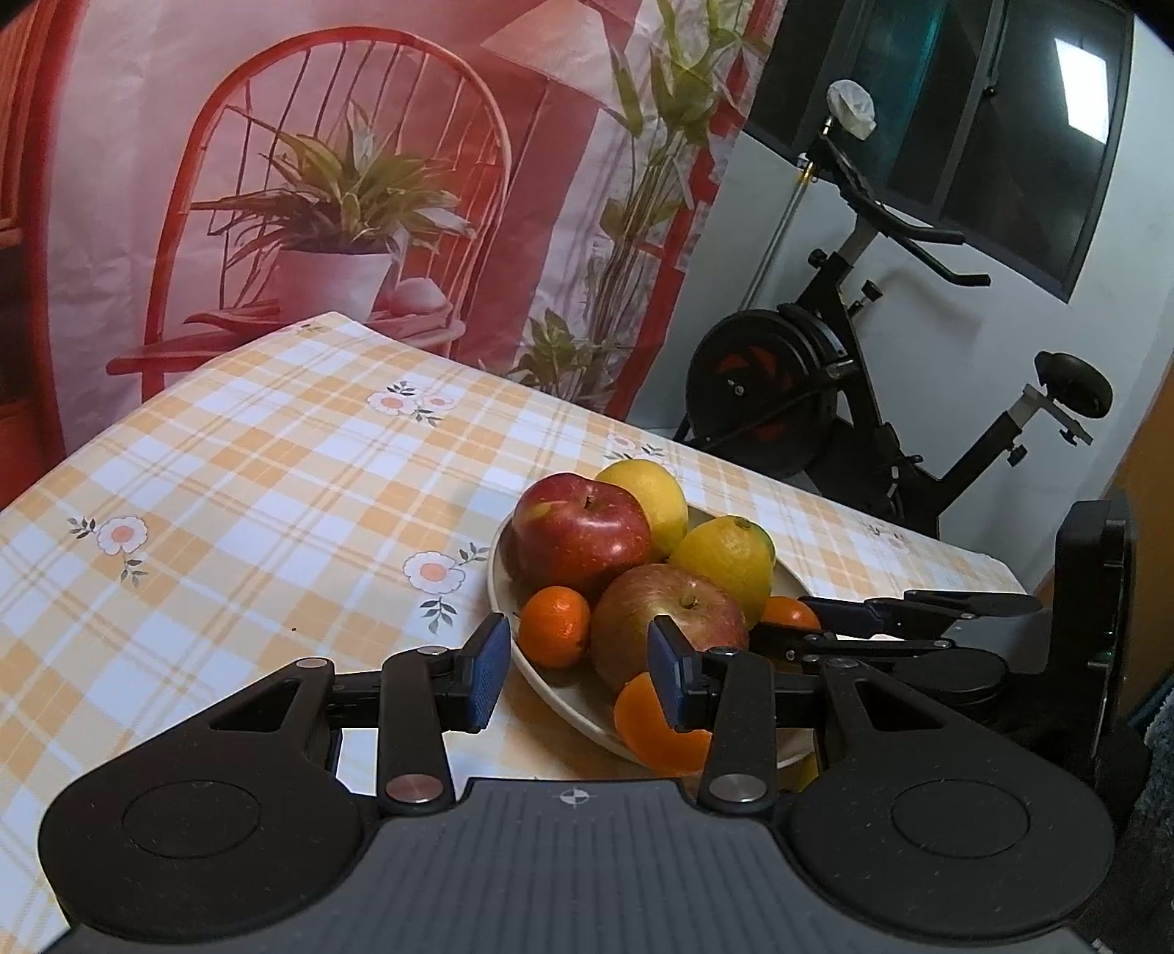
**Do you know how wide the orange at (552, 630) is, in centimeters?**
2.9 centimeters

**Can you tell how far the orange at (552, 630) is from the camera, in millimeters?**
219 millimeters

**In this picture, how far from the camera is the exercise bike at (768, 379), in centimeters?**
135.9 centimeters

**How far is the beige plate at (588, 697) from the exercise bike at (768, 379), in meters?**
1.299 meters

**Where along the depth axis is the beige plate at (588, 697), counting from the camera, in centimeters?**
22.9 centimeters

